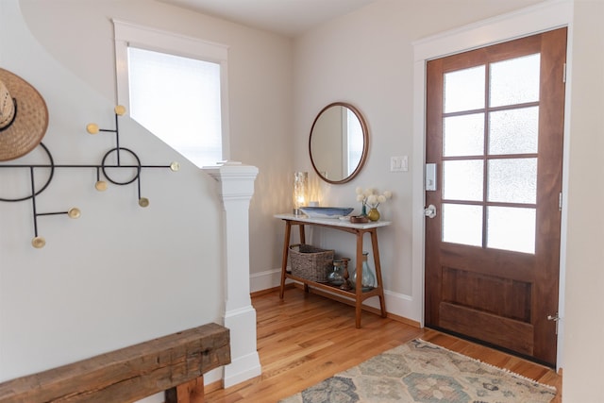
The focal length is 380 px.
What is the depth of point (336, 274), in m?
3.26
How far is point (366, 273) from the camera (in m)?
3.03
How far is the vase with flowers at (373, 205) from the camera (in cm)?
307.6
